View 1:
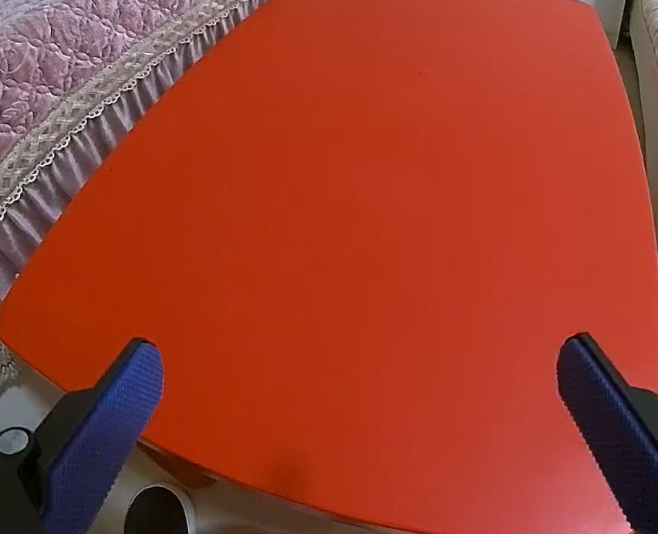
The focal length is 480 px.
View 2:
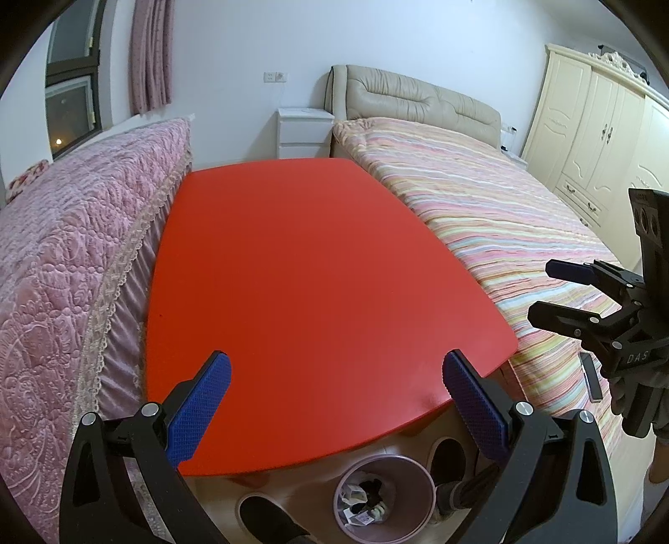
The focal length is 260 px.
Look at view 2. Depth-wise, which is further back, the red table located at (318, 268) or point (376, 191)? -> point (376, 191)
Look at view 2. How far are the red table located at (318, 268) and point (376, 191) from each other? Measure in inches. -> roughly 13.2in
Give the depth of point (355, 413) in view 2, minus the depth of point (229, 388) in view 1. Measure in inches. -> -2.0in
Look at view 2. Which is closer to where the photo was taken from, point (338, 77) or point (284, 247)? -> point (284, 247)
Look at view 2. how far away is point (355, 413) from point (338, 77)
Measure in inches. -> roughly 76.3in
